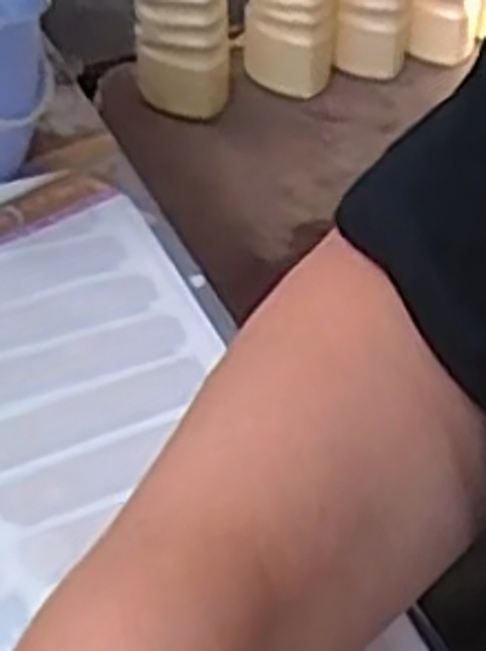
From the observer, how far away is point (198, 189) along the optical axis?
106.2cm

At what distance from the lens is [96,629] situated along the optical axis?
240 mm

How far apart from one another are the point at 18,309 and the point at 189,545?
285mm

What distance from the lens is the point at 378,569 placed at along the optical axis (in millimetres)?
320

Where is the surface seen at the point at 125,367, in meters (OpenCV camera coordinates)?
(-0.047, 0.017, 0.511)

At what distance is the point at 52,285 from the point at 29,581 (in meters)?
0.155

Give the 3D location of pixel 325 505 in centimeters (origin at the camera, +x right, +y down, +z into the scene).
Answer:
(1.9, 4.2, 29.5)

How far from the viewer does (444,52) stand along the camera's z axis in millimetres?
1177

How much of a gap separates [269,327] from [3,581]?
0.145 m

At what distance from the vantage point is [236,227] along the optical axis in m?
1.029

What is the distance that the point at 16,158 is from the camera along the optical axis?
592 mm

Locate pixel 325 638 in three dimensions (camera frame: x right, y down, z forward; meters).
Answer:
(0.019, 0.074, 0.297)

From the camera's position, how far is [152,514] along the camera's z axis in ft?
0.919

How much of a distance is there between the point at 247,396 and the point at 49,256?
0.856 feet

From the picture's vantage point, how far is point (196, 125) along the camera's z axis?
3.682 ft

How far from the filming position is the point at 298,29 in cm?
112.5

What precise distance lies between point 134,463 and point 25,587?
0.221 ft

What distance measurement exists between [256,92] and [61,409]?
701 mm
